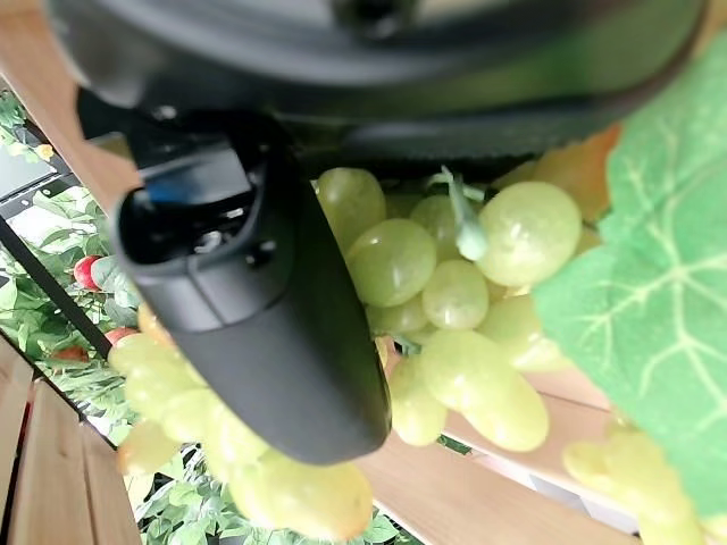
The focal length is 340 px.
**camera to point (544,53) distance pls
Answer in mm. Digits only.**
43

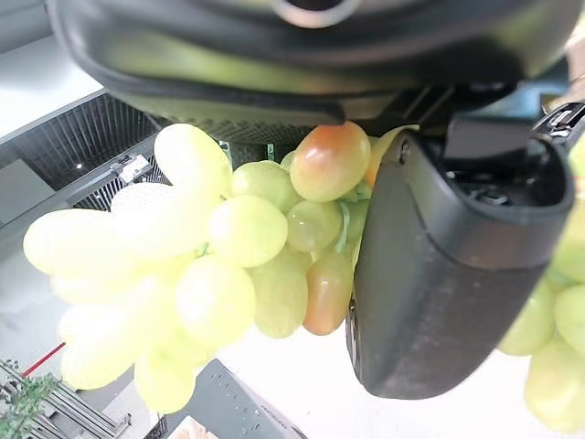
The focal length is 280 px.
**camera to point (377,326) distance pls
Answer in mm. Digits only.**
77

